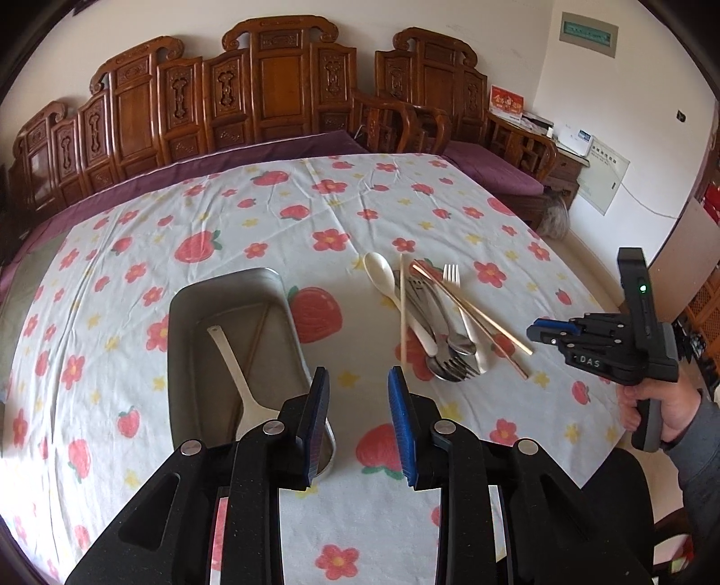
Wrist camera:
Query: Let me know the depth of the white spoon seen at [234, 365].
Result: 242 mm
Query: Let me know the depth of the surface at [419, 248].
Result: 403 mm
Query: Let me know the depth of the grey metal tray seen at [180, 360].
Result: 222 mm
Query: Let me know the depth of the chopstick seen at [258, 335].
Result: 281 mm
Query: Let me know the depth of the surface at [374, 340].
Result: 293 mm
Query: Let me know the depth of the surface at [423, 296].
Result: 339 mm
